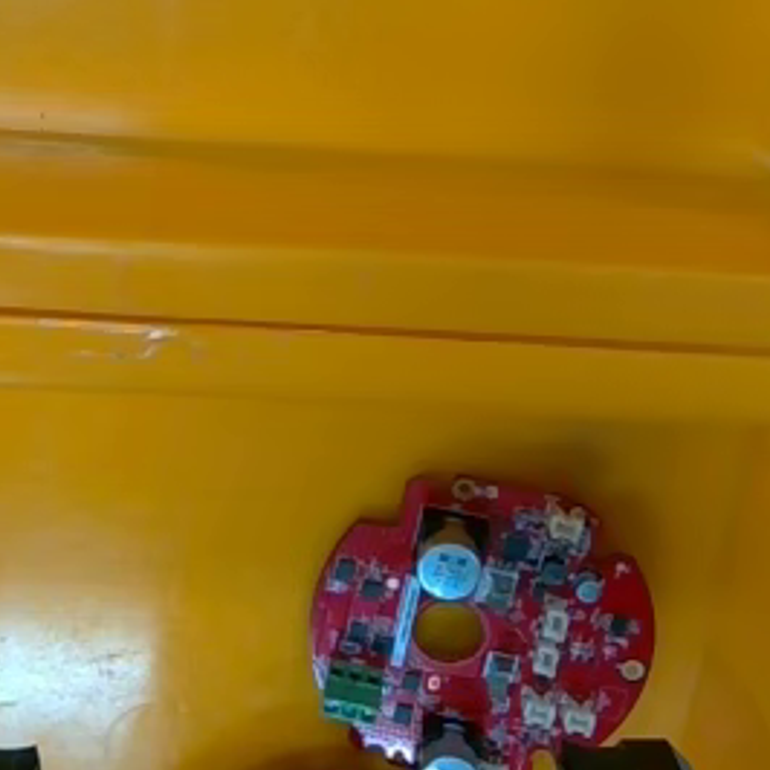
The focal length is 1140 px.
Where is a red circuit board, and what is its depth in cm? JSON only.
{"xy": [536, 565], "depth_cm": 29.3}
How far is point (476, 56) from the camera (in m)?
0.268
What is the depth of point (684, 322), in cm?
22.0
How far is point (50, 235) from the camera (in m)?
0.212
